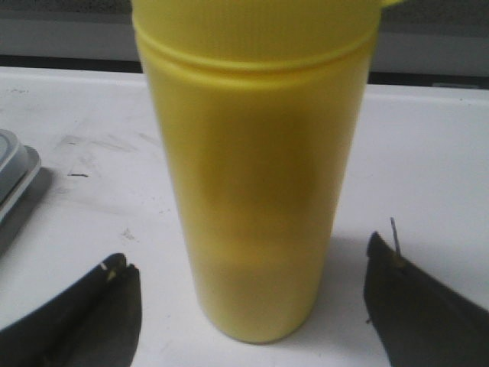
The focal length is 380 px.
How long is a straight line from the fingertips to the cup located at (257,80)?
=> 62 mm in a straight line.
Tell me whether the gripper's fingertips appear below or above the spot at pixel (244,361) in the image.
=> The gripper's fingertips appear above the spot at pixel (244,361) in the image.
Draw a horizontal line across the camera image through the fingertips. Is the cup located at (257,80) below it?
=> No.
